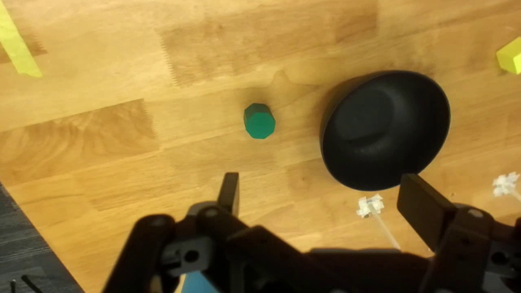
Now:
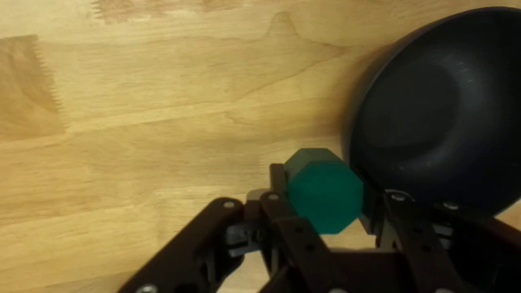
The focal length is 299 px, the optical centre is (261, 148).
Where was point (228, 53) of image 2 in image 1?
[250, 96]
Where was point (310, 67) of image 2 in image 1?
[299, 98]
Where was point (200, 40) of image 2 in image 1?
[233, 91]
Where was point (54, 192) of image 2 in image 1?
[153, 183]
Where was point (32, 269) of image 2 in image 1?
hidden
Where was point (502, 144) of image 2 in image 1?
[418, 134]
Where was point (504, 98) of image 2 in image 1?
[417, 107]
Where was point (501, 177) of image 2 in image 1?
[417, 154]
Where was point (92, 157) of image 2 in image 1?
[174, 161]
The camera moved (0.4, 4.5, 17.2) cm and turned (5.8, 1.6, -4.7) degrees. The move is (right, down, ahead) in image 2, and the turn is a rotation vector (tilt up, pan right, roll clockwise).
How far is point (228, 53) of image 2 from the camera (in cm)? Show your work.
In image 1: (250, 96)
Lens distortion: small
With the camera's turn undone = (250, 96) rotated by (-5.8, -1.6, 4.7) degrees = (245, 126)
Shift in y = 126 − 53 = 73 px
Pixels from centre = 126 − 148 = -22 px
Depth = (focal length × move down − pixels from centre × move ahead) / shift = (299 × 4.5 − (-22) × 17.2) / 73 = (1345.5 − (-378.4)) / 73 = 1723.9 / 73 = 23.6 cm
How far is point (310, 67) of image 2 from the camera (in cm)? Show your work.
In image 1: (299, 98)
Lens distortion: small
With the camera's turn undone = (299, 98) rotated by (-5.8, -1.6, 4.7) degrees = (293, 132)
Shift in y = 132 − 67 = 65 px
Pixels from centre = 132 − 148 = -16 px
Depth = (focal length × move down − pixels from centre × move ahead) / shift = (299 × 4.5 − (-16) × 17.2) / 65 = (1345.5 − (-275.2)) / 65 = 1620.7 / 65 = 24.9 cm
